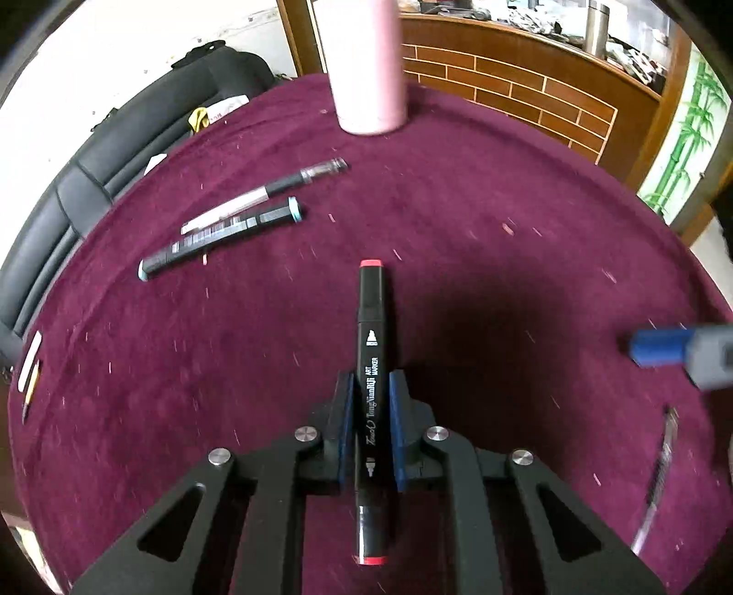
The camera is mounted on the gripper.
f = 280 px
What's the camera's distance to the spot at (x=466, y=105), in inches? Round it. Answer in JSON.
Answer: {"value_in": 10}
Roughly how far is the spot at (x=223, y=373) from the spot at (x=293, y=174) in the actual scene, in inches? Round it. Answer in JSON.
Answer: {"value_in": 6}
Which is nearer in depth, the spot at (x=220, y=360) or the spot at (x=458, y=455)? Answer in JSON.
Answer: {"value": "spot at (x=458, y=455)"}
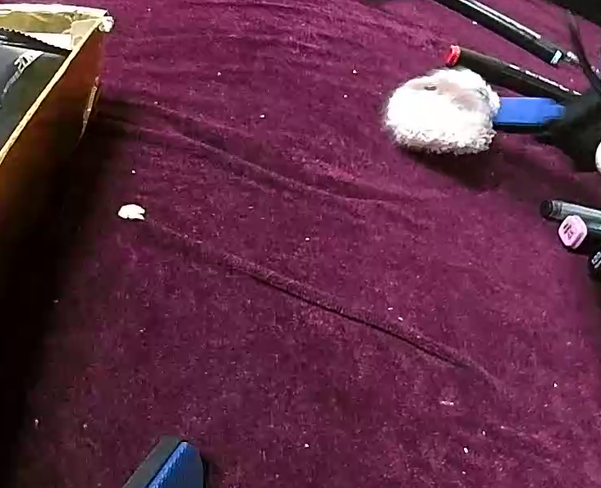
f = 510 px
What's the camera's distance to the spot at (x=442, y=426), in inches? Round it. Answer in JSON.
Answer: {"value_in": 5}
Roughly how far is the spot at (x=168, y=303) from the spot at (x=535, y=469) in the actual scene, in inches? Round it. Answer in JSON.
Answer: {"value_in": 5}
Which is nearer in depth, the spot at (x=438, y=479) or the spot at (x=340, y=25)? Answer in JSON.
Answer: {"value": "spot at (x=438, y=479)"}
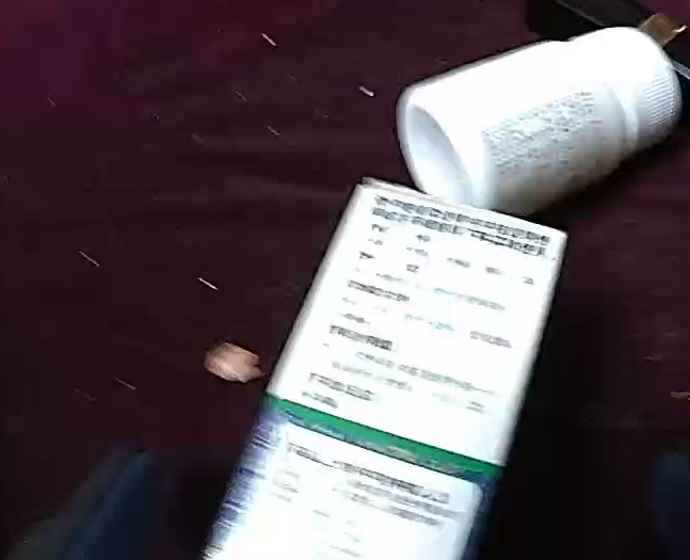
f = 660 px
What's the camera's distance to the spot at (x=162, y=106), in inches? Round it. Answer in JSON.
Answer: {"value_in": 6}
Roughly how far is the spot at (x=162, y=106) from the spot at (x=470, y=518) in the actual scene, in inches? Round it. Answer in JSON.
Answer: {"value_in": 5}
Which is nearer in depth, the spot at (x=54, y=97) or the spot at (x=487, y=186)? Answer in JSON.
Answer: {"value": "spot at (x=487, y=186)"}
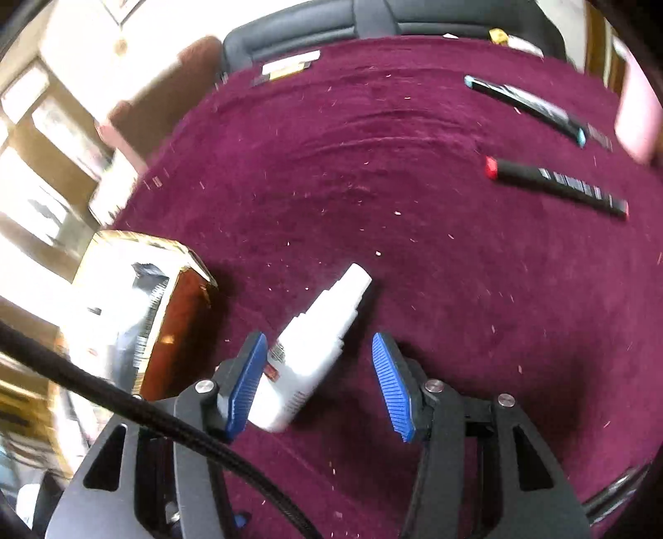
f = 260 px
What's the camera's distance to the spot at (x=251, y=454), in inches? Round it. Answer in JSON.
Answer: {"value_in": 5}
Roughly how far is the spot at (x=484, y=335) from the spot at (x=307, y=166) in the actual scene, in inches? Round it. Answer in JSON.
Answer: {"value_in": 7}
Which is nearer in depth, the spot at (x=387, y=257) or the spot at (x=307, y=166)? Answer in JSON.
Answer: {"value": "spot at (x=387, y=257)"}
